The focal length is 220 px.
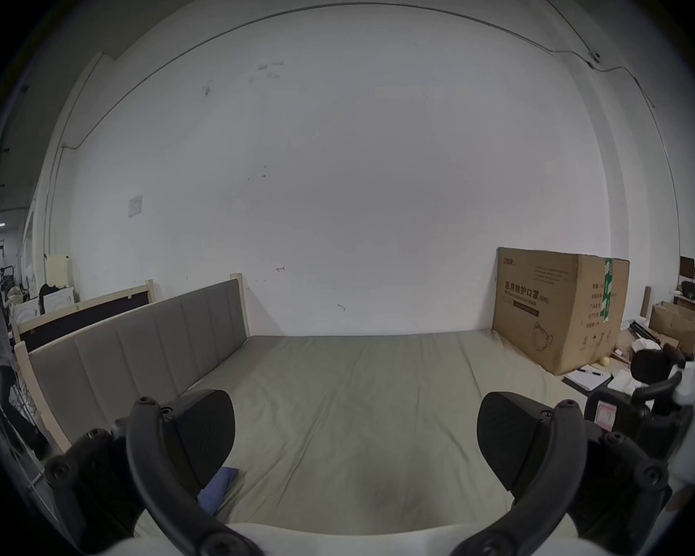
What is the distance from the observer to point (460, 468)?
330mm

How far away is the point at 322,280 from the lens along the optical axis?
47.29 inches

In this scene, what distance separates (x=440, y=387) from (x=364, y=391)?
0.271 metres

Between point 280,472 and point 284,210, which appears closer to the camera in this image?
point 280,472

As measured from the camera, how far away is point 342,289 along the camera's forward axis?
1199mm

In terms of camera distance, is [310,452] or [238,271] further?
[238,271]

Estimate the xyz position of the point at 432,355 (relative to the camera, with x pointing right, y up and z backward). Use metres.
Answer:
(0.383, -0.350, -0.912)

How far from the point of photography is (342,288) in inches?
47.22

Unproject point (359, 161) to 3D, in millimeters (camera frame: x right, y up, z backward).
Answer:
(62, 631, -1094)

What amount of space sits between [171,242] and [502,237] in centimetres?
216.0

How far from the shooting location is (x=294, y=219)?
1165 millimetres

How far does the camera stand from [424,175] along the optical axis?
1.077 m

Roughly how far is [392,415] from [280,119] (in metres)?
1.557

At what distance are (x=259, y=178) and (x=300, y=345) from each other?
3.180 ft

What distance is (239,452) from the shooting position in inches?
16.04

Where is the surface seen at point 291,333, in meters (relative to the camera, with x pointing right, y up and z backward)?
(-0.336, -0.323, -1.257)

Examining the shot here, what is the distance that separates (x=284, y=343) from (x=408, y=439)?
83.4 cm

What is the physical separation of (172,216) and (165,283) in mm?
486

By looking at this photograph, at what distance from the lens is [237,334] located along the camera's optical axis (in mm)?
1108

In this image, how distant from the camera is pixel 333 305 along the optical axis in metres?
1.215

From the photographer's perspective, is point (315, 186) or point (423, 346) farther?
point (315, 186)

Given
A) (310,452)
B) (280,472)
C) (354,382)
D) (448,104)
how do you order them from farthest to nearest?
1. (448,104)
2. (354,382)
3. (310,452)
4. (280,472)

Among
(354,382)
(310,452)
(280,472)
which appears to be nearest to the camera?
(280,472)
